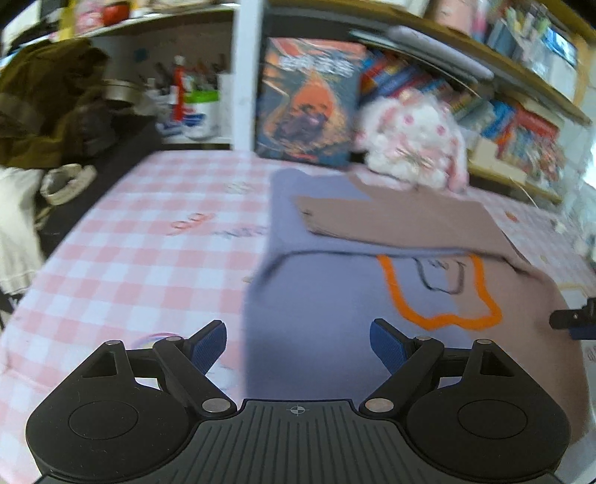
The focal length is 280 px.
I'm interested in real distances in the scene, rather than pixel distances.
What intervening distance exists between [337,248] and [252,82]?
35.1 centimetres

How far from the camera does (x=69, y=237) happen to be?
10.55 inches

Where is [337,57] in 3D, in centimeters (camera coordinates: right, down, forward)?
(6.6, -33.8, 38.0)

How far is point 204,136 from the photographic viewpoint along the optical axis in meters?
0.540

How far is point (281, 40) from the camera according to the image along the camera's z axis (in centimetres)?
38.1

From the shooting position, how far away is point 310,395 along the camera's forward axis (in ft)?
0.557

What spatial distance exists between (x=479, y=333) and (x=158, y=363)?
0.857 ft

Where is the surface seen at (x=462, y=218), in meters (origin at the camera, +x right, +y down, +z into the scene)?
(0.250, -0.058, 0.372)

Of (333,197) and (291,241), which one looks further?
(333,197)

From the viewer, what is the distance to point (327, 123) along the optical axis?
1.418 ft

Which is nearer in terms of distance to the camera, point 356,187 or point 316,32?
point 356,187

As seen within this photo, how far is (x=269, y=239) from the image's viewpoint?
0.933 feet

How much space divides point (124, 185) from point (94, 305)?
0.247 metres

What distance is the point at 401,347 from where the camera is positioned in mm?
101

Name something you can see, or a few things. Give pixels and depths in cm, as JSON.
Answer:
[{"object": "upright book", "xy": [308, 100], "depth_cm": 42.2}, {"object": "pink checked tablecloth", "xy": [148, 260], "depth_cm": 25.7}]

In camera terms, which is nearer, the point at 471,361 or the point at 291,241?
the point at 471,361

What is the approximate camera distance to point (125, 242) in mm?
275

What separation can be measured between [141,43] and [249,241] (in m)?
0.779
